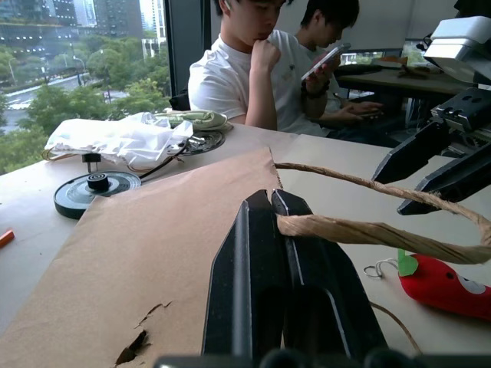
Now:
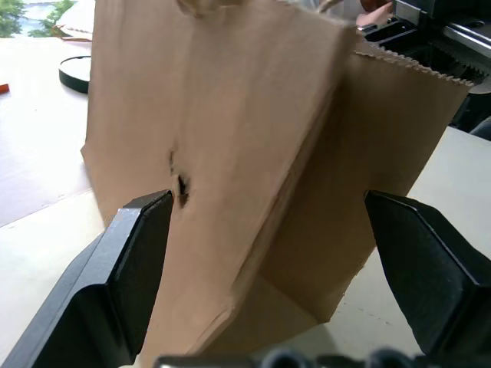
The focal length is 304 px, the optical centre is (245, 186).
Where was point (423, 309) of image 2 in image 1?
on the gripper
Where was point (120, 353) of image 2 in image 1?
on the gripper
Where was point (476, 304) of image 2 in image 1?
on the gripper
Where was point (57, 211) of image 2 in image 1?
out of view
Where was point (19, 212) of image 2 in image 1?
out of view
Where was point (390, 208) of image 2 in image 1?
on the gripper
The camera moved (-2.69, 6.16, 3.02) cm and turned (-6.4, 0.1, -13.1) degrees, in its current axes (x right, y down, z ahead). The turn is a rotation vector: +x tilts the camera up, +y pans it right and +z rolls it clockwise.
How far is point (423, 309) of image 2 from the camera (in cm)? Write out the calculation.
Same point in image 1: it moves with the camera, so can't triangulate
Estimated depth ≈ 7.3 cm
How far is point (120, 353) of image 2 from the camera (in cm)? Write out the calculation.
Same point in image 1: it moves with the camera, so can't triangulate
Estimated depth ≈ 6.7 cm
